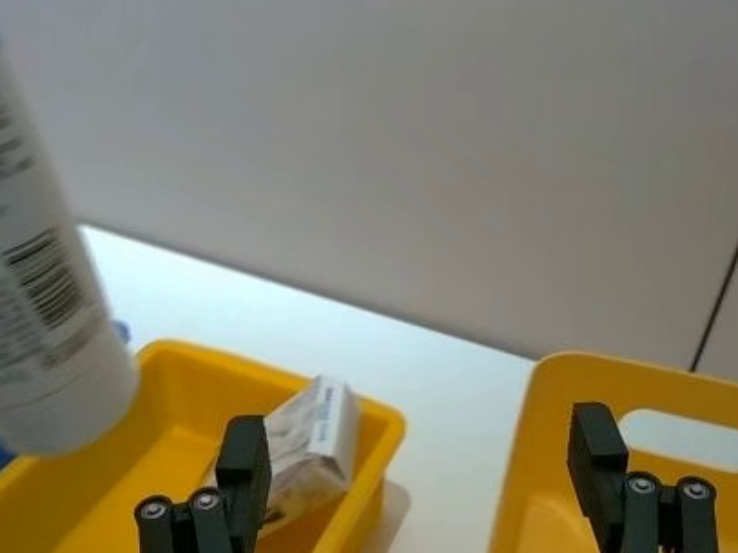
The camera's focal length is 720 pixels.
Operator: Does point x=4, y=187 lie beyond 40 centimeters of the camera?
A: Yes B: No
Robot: B: No
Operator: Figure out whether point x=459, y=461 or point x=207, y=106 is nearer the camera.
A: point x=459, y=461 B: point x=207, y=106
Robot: A: point x=459, y=461
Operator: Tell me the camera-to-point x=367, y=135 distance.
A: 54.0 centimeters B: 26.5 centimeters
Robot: A: 54.0 centimeters
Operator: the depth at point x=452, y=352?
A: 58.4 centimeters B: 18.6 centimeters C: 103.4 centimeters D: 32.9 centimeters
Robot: A: 58.4 centimeters
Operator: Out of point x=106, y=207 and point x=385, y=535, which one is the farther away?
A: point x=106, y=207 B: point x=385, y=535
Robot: A: point x=106, y=207
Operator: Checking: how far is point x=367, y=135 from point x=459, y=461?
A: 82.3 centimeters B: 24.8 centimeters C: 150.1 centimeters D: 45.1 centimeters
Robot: B: 24.8 centimeters
